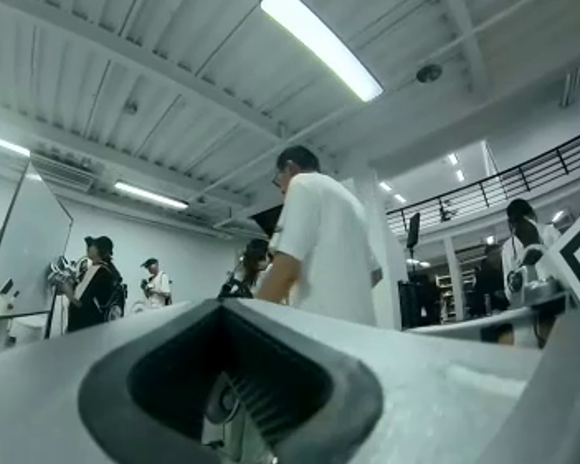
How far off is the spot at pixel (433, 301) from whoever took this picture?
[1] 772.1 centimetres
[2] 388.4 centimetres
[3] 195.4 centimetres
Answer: [2] 388.4 centimetres
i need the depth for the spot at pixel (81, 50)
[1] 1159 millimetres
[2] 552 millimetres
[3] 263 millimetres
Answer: [1] 1159 millimetres
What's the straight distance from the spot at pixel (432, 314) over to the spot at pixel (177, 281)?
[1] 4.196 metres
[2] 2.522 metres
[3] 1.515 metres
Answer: [1] 4.196 metres
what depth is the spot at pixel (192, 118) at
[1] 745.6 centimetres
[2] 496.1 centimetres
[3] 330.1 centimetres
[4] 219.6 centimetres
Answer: [4] 219.6 centimetres
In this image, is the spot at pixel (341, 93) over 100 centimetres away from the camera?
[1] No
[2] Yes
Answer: [2] Yes
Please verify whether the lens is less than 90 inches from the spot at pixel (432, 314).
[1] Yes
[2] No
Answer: [2] No
